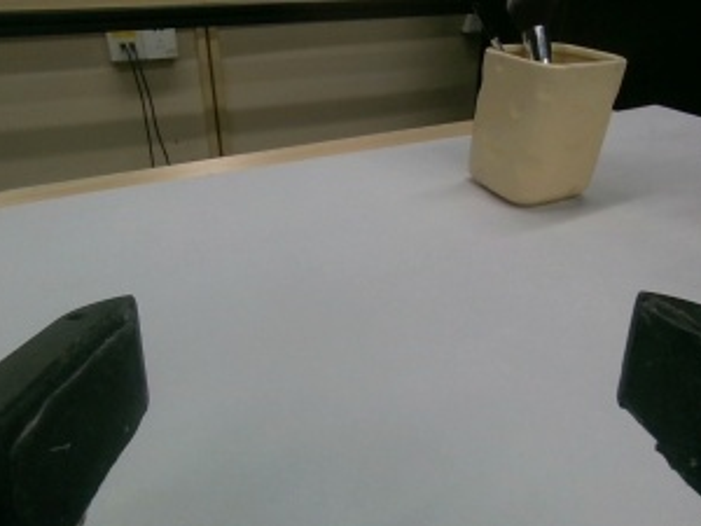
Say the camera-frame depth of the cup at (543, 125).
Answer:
363 millimeters
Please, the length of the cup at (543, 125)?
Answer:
141 millimeters
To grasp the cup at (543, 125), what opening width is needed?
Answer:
98 millimeters
